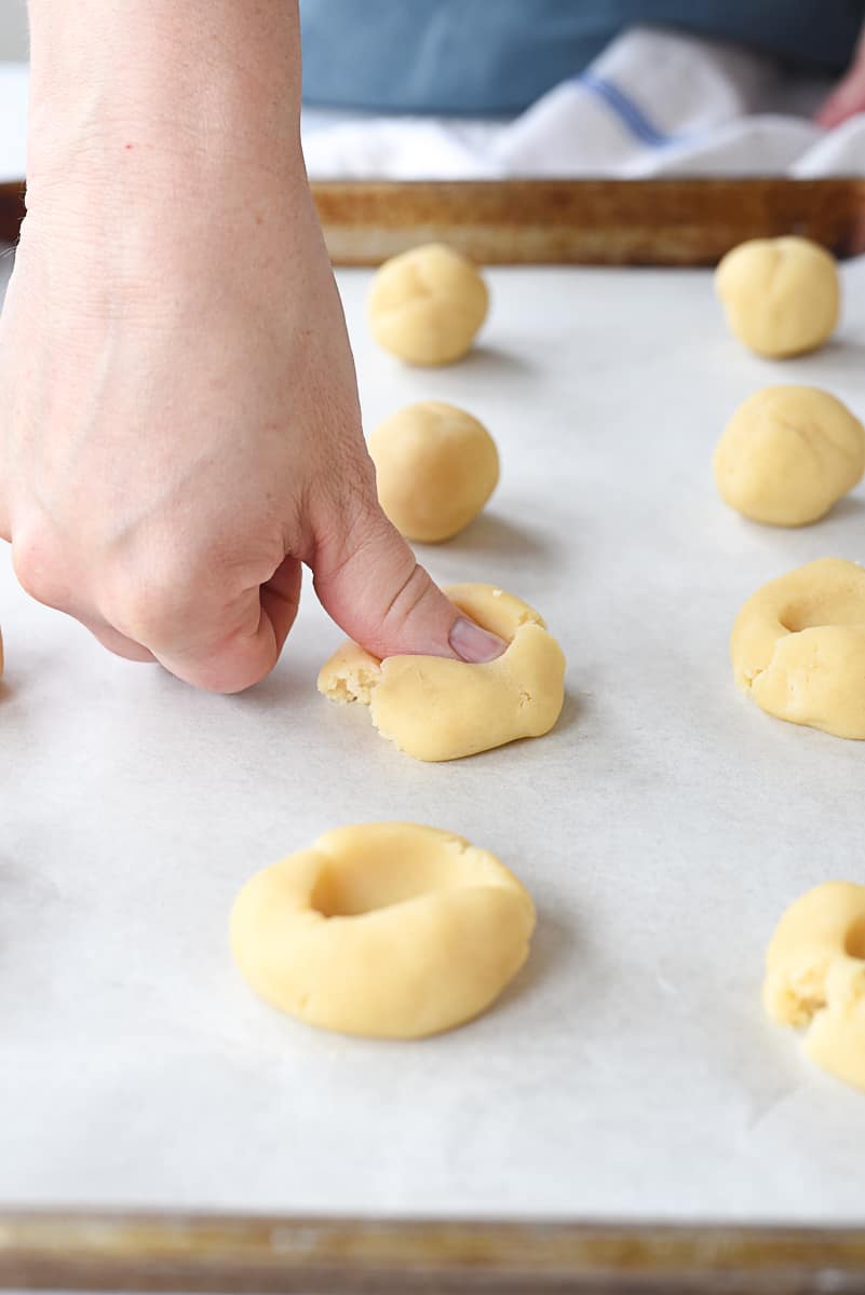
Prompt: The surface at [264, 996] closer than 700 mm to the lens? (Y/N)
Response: Y

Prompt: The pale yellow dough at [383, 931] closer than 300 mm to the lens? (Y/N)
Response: N

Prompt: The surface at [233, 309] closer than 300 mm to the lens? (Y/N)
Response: N

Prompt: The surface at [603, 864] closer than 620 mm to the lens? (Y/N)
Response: Y

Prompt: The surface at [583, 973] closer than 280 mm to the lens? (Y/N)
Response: N

